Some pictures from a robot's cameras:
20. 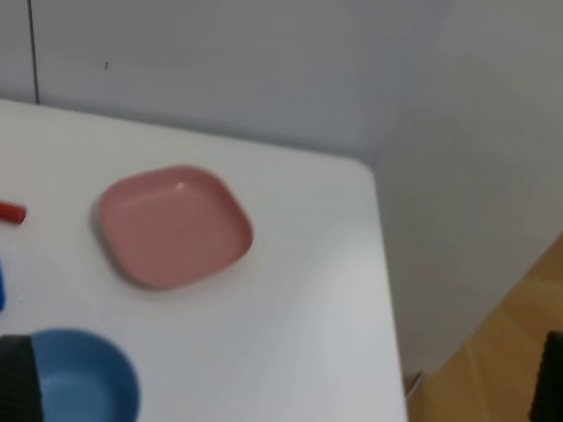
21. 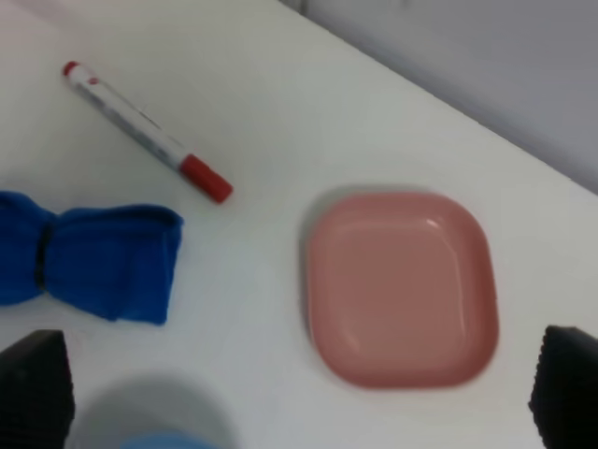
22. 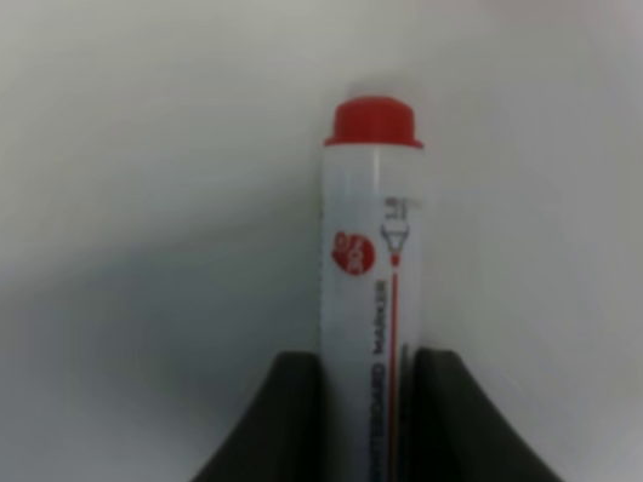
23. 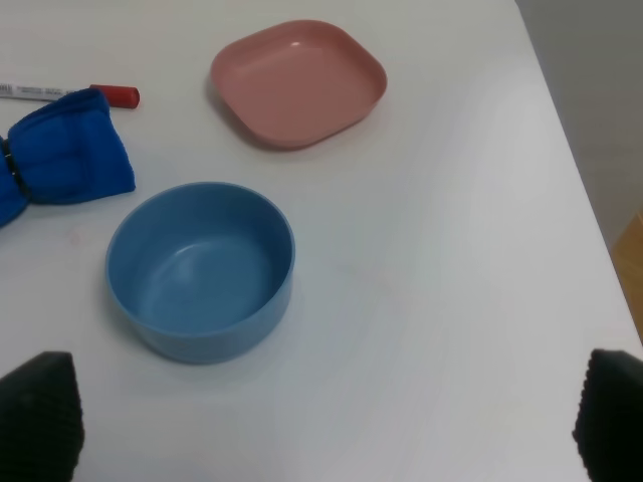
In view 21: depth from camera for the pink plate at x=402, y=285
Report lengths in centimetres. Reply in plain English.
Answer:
Roughly 39.8 cm from the viewpoint.
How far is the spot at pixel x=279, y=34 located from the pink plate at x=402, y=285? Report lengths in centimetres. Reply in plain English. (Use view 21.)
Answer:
About 21.4 cm.
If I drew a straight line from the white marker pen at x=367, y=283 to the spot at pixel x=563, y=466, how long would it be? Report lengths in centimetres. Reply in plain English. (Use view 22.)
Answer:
Best guess: 4.9 cm.
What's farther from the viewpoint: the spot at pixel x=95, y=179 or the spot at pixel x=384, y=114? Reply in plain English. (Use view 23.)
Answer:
The farther one is the spot at pixel x=384, y=114.
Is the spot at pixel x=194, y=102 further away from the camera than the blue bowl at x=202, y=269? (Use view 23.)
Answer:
Yep.
